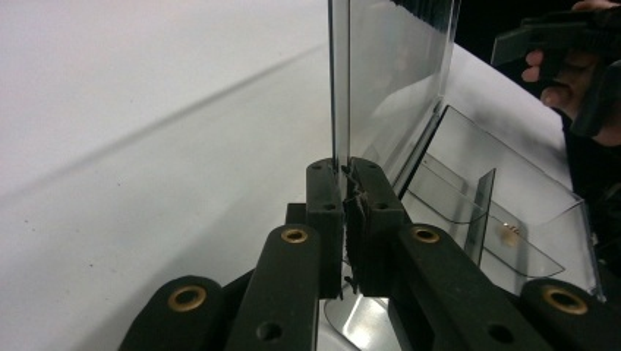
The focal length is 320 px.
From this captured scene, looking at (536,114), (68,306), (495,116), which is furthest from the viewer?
(536,114)

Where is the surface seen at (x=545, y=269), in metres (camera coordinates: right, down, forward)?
(0.157, 0.063, 0.211)

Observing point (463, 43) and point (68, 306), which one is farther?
point (463, 43)

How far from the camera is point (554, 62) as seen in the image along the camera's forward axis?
0.970ft

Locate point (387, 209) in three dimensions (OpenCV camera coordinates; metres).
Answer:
(0.019, 0.008, 0.078)

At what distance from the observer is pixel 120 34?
8.74 inches

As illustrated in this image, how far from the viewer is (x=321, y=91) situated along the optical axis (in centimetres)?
27.1

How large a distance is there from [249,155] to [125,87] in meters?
0.09

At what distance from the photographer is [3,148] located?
0.473ft

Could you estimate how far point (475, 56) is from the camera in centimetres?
50.9

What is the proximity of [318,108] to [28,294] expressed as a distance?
20.2 cm

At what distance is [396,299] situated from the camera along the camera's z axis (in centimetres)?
7.7

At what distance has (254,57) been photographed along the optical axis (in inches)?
10.46

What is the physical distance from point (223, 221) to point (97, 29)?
16.8 centimetres

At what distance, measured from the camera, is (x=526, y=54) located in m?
0.30

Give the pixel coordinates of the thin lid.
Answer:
(396, 81)

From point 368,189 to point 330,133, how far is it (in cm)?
15.7

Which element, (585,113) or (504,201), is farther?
(585,113)
